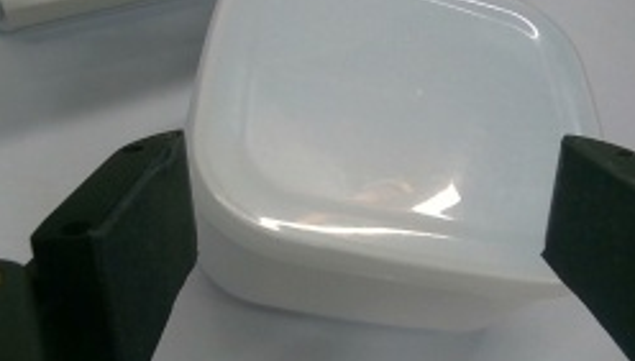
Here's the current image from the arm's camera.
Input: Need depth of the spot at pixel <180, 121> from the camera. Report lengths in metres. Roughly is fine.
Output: approx. 0.22 m
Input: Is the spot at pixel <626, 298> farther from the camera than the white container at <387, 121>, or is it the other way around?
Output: the white container at <387, 121>
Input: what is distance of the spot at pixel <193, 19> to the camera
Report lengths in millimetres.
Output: approx. 242 mm
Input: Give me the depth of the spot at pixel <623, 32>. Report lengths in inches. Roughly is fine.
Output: approx. 12 in
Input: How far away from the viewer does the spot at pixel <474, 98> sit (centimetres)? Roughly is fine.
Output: approx. 17 cm
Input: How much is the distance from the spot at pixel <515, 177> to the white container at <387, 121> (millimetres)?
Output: approx. 42 mm
